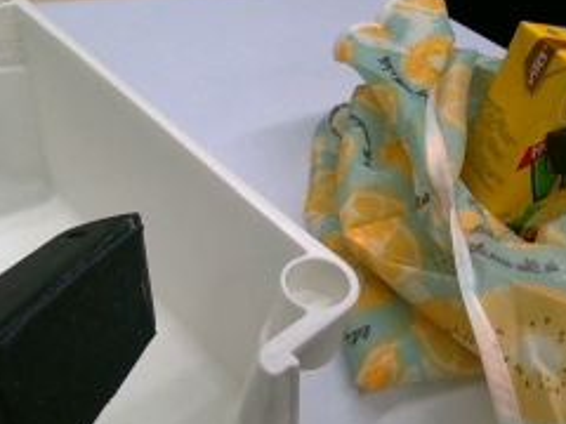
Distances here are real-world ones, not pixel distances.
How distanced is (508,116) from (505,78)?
18mm

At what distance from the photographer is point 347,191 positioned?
0.696ft

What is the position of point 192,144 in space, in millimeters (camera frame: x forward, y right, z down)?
(157, -26, -20)

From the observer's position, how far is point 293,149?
1.001ft

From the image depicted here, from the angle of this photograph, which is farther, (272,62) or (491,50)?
(491,50)

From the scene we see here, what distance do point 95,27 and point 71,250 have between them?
34.3 centimetres

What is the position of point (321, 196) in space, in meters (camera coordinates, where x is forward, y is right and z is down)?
(0.252, 0.020, -0.007)

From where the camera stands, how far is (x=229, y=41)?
0.398 m

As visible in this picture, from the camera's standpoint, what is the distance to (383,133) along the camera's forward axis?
0.223m

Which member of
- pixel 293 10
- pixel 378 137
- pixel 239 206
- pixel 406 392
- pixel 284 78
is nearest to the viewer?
pixel 239 206

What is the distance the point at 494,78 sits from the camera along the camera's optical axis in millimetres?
228

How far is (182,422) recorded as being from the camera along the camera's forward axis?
0.571 feet

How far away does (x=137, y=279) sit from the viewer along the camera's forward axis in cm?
8.8

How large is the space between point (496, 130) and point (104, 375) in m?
0.201

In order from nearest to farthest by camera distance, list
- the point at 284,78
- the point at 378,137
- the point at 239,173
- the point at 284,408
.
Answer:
the point at 284,408 < the point at 378,137 < the point at 239,173 < the point at 284,78

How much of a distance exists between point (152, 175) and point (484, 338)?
0.388ft

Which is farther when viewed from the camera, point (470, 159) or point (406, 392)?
point (470, 159)

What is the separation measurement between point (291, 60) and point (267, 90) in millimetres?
54

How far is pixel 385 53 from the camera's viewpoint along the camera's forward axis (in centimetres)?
23.3

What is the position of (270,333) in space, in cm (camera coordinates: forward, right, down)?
(13.1, -0.3, 3.1)

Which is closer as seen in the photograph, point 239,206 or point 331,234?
point 239,206

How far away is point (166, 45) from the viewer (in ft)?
1.232

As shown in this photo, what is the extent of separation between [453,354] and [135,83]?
0.251m
